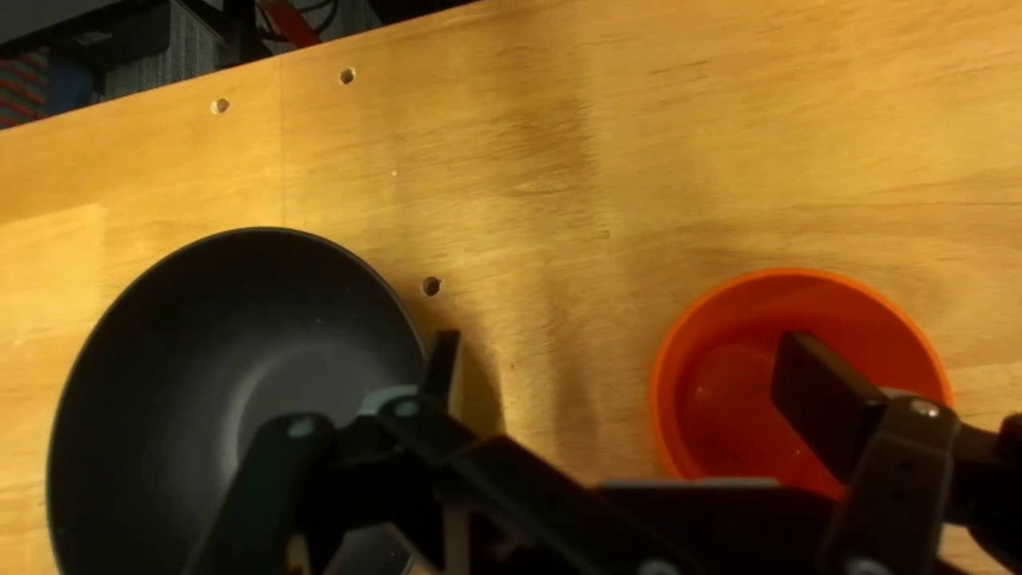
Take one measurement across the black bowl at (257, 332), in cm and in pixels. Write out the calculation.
Physical span: about 16.4 cm
Opposite edges: (49, 513), (362, 262)
Span in the image = sqrt((362 - 49)^2 + (513 - 262)^2) = 401 px
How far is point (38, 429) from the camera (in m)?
0.336
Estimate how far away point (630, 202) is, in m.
0.279
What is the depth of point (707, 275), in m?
0.265
